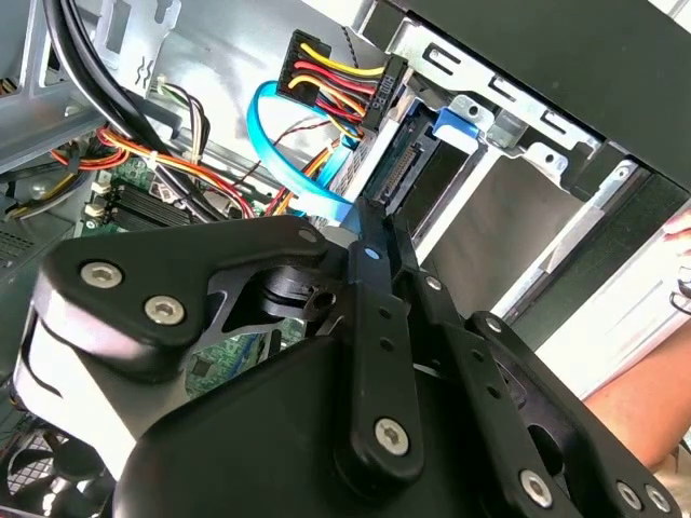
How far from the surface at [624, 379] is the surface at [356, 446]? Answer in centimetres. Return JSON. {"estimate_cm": 47.7}
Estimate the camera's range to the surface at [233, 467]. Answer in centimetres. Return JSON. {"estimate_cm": 5.8}
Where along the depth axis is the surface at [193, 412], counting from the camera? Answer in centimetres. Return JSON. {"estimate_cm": 6.3}
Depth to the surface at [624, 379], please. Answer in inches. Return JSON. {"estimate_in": 17.0}
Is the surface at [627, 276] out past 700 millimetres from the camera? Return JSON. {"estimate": false}
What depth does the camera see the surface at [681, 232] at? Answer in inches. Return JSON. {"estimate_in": 13.7}
